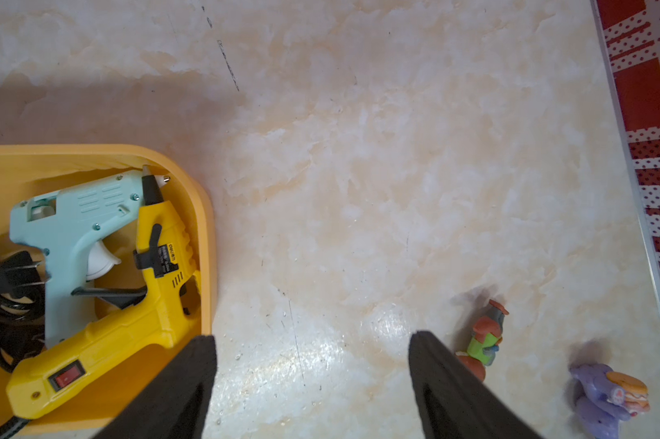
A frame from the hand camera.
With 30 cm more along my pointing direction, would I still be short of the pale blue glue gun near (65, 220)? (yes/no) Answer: no
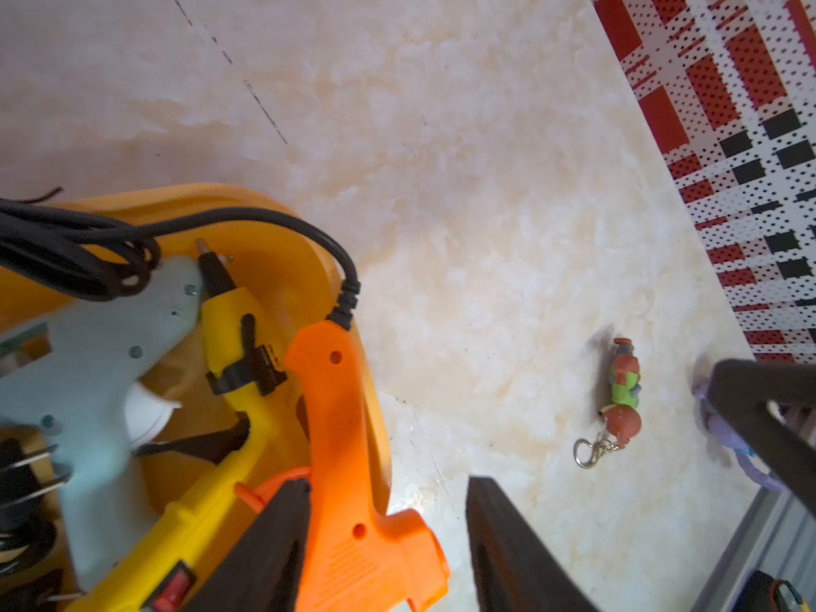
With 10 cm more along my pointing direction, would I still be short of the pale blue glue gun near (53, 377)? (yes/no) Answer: no
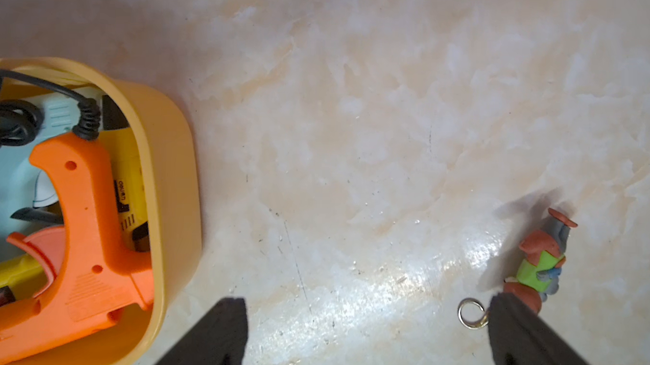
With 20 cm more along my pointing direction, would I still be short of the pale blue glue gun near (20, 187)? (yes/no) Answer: no
